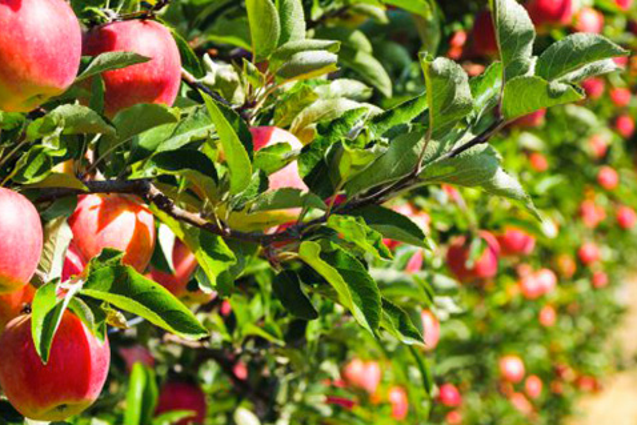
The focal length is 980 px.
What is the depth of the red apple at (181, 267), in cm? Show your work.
Edge pixels: (148, 274), (215, 296)
Actual size ≈ 7.9 cm
Size in the image = √((215 - 148)² + (296 - 274)²) = 71 px
Distance = focal length × actual size / size in the image = 980 × 7.9 / 71 = 109.0 cm
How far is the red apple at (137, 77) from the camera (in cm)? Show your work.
Edge pixels: (84, 53), (180, 53)
Actual size ≈ 8.8 cm
Size in the image = 180 - 84 = 96 px
Distance = focal length × actual size / size in the image = 980 × 8.8 / 96 = 89.8 cm
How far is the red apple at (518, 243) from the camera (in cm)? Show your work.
Edge pixels: (498, 241), (535, 241)
Actual size ≈ 8.6 cm
Size in the image = 535 - 498 = 37 px
Distance = focal length × actual size / size in the image = 980 × 8.6 / 37 = 227.8 cm
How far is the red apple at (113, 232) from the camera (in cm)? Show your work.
Edge pixels: (68, 225), (155, 225)
Actual size ≈ 8.4 cm
Size in the image = 155 - 68 = 87 px
Distance = focal length × actual size / size in the image = 980 × 8.4 / 87 = 94.6 cm
